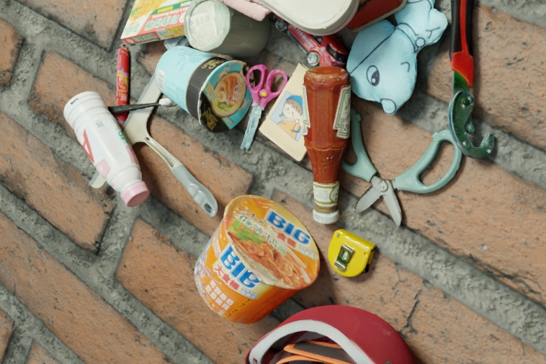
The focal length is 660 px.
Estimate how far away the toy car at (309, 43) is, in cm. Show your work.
Opposite edges: (275, 27), (348, 51)
Real size ≈ 10.3 cm
Size in the image = √((348 − 275)² + (51 − 27)²) = 77 px
Depth = focal length × real size ÷ size in the image = 660 × 10.3 ÷ 77 = 88.3 cm
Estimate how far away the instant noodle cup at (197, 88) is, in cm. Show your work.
Opposite edges: (157, 87), (248, 88)
Real size ≈ 13.2 cm
Size in the image = √((248 − 157)² + (88 − 87)²) = 91 px
Depth = focal length × real size ÷ size in the image = 660 × 13.2 ÷ 91 = 95.7 cm
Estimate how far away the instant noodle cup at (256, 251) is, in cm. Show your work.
Opposite edges: (286, 209), (227, 320)
Real size ≈ 16.9 cm
Size in the image = √((286 − 227)² + (320 − 209)²) = 126 px
Depth = focal length × real size ÷ size in the image = 660 × 16.9 ÷ 126 = 88.5 cm
